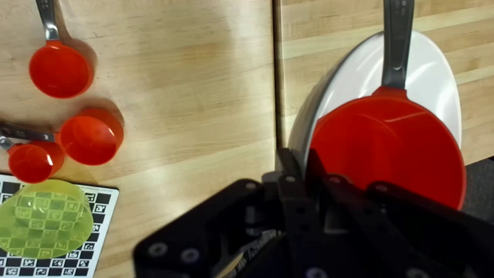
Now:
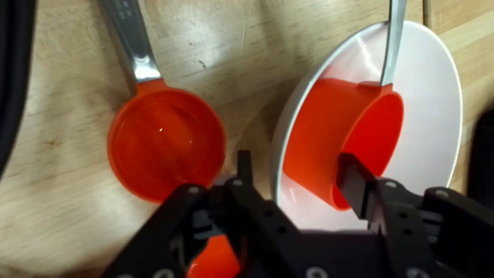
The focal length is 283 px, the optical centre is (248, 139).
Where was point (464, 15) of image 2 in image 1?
[316, 30]
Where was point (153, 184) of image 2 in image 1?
[54, 90]
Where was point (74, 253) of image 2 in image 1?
[18, 116]
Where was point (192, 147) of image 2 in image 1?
[83, 77]
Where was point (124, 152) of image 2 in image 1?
[40, 71]
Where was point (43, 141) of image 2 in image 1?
[4, 58]
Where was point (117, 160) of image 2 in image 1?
[32, 74]
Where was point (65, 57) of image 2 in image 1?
[16, 20]
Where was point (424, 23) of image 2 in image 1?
[275, 31]
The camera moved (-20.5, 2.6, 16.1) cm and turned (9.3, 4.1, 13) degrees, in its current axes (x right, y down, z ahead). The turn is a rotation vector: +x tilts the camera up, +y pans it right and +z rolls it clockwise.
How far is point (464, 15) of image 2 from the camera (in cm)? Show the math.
Same point in image 1: (316, 30)
Lens distortion: small
With the camera's turn undone = (316, 30) rotated by (-9.3, -4.1, -13) degrees = (273, 71)
Shift in x = 273 - 464 = -191 px
Pixels from centre = 273 - 248 = 25 px
Depth = (focal length * move right - pixels from centre * move ahead) / shift = (283 * (-20.5) - 25 * 16.1) / (-191) = (-5801.5 - 402.5) / (-191) = -6204 / (-191) = 32.5 cm
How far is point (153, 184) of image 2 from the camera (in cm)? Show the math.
Same point in image 1: (54, 90)
Lens distortion: small
With the camera's turn undone = (54, 90) rotated by (-9.3, -4.1, -13) degrees = (22, 184)
Shift in x = 22 - 153 = -131 px
Pixels from centre = 22 - 248 = -226 px
Depth = (focal length * move right - pixels from centre * move ahead) / shift = (283 * (-20.5) - (-226) * 16.1) / (-131) = (-5801.5 - (-3638.6)) / (-131) = -2162.9 / (-131) = 16.5 cm
